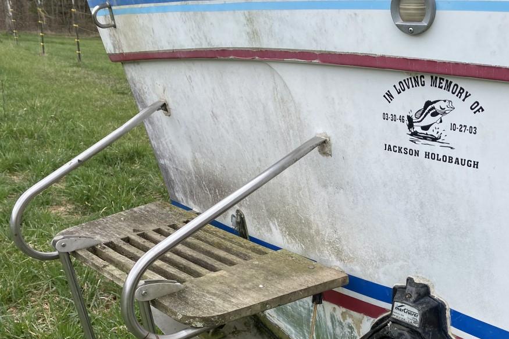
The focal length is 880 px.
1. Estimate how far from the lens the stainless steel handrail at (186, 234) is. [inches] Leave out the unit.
59.5
